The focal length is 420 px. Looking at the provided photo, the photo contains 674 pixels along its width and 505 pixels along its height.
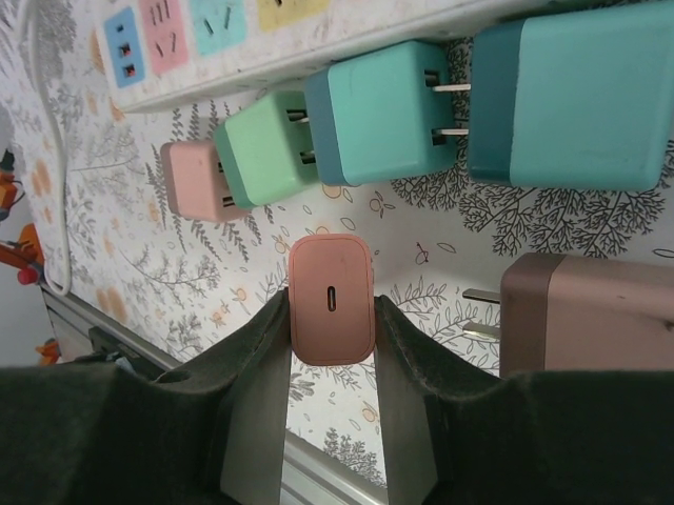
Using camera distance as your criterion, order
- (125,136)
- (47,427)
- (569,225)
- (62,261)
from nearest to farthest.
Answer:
(47,427)
(569,225)
(125,136)
(62,261)

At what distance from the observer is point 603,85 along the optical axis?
9.2 cm

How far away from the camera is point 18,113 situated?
462 mm

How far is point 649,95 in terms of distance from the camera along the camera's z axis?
0.088 metres

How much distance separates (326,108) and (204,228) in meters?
0.154

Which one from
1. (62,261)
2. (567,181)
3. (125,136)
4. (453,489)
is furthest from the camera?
(62,261)

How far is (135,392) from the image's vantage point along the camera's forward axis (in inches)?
1.62

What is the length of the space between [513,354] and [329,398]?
0.134m

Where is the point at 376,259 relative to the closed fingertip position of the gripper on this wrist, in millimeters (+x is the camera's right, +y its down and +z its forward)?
(18, -15, 33)

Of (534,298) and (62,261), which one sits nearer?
(534,298)

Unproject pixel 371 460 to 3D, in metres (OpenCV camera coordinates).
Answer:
(0.017, 0.113, 0.223)

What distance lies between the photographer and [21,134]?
47.7 cm

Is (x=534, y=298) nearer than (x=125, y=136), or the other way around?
(x=534, y=298)

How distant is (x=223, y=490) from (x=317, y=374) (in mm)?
166

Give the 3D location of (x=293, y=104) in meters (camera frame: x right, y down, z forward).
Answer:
(-0.018, -0.059, 0.167)

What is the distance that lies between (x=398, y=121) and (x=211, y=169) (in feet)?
0.366

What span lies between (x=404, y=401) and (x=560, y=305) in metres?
0.055

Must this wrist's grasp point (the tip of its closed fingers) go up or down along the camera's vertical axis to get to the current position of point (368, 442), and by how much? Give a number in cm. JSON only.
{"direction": "down", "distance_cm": 8.3}

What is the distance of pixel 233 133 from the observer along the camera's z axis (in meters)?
0.180

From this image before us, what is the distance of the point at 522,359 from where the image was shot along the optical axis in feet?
0.397

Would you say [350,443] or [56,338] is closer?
[350,443]

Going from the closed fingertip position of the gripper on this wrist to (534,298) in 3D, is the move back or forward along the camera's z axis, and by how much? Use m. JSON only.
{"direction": "back", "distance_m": 0.035}

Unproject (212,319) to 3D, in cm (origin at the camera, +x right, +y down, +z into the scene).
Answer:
(-9.1, 4.9, 29.5)

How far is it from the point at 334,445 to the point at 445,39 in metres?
0.215

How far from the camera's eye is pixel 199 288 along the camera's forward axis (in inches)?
11.65

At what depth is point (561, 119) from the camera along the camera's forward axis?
9.8 centimetres

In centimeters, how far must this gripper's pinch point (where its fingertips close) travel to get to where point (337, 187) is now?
6.0
